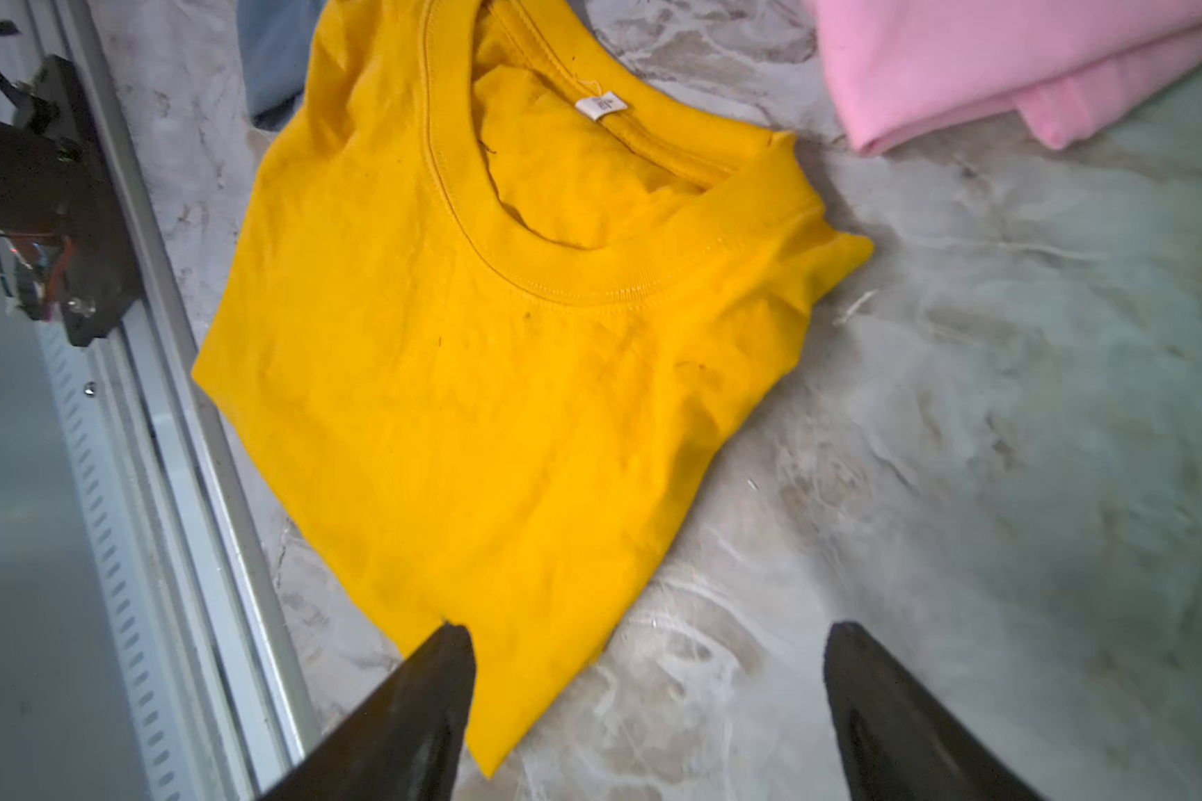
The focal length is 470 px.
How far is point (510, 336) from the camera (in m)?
0.186
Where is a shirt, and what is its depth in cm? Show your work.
Pixel: (524, 289)
Edge pixels: (313, 545), (631, 76)
Apparent size = sqrt((631 - 313)**2 + (545 - 76)**2) = 567 px
True size ~ 24.0 cm
Depth = focal length * true size / apparent size = 470 * 24.0 / 567 = 19.9 cm
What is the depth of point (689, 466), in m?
0.155
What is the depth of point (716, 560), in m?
0.171
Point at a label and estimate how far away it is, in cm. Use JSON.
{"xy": [594, 107], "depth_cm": 18.4}
